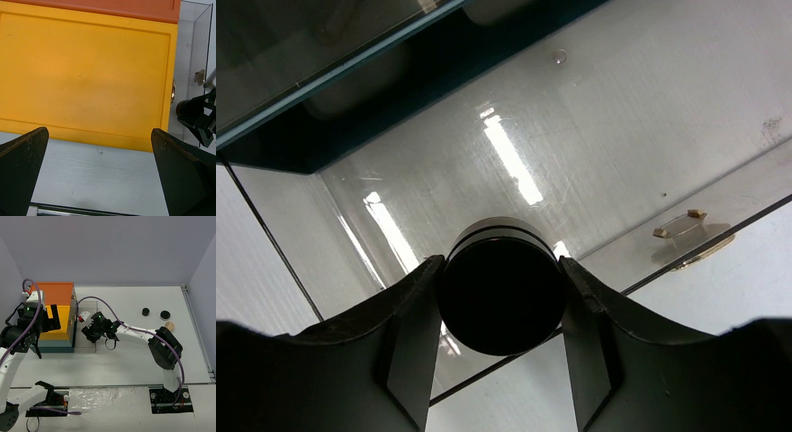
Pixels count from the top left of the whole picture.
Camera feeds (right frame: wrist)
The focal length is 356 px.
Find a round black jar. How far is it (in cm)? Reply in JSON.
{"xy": [502, 311], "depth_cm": 12.1}
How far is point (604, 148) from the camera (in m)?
0.212
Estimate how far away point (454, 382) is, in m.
0.215
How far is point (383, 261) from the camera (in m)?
0.213
